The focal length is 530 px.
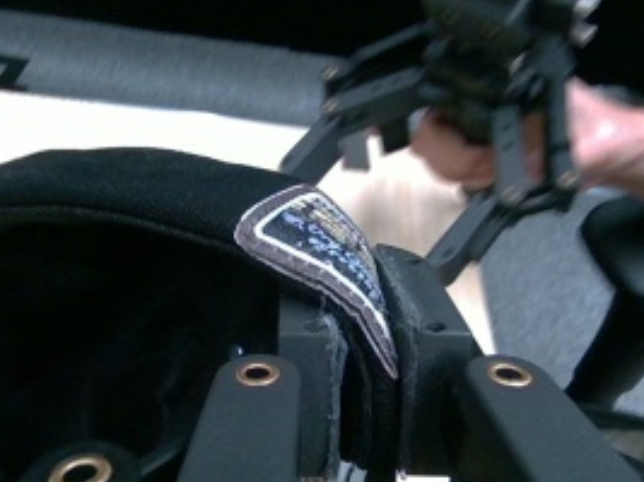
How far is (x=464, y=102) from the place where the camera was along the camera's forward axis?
10.03 inches

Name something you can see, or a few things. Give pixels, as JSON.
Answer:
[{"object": "black cap", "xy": [32, 283]}, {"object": "sewn label", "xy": [317, 251]}]

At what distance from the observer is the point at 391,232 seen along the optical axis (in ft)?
1.189

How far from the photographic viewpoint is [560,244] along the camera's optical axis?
1.252 metres

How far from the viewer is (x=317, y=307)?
3.38 inches

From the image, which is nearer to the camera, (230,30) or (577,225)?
(577,225)

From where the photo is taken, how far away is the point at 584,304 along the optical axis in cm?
115.4

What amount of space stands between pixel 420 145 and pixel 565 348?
94.7 centimetres

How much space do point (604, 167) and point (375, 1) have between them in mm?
1303

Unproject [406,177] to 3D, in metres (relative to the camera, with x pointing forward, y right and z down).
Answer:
(0.396, 0.063, -0.048)

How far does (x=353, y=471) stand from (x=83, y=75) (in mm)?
1623

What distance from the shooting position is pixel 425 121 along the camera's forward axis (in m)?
0.281

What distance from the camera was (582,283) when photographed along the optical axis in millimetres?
1191

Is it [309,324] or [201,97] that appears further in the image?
[201,97]

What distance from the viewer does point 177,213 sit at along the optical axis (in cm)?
8.4

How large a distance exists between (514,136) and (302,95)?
1.381m

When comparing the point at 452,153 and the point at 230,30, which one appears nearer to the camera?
the point at 452,153

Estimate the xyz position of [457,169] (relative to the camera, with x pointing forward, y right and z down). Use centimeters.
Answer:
(27.9, 7.1, -3.7)
